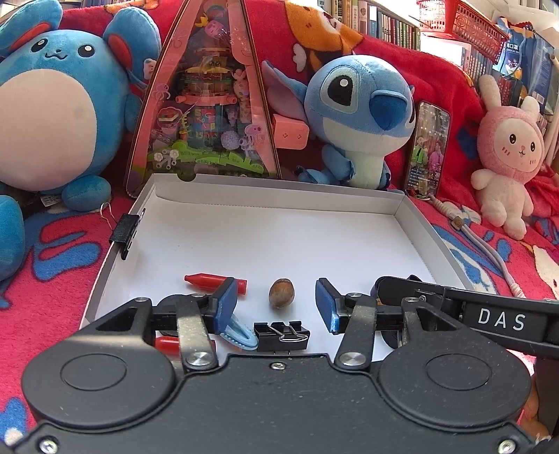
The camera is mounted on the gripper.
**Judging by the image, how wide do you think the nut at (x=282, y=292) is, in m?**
0.018 meters

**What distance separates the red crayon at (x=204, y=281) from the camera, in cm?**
17.8 centimeters

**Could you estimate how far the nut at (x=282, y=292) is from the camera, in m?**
0.175 meters

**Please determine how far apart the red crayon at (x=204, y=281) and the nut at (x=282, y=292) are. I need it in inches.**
2.2 inches

